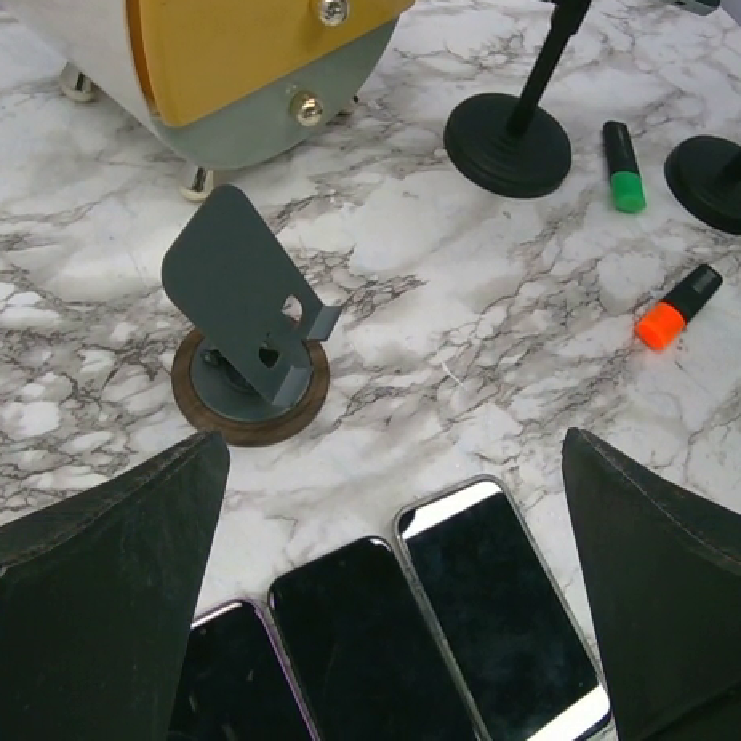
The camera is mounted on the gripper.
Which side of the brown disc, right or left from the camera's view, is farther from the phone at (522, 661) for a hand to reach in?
left

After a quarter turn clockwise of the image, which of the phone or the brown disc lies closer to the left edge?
the phone

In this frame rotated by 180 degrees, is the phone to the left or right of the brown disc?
left

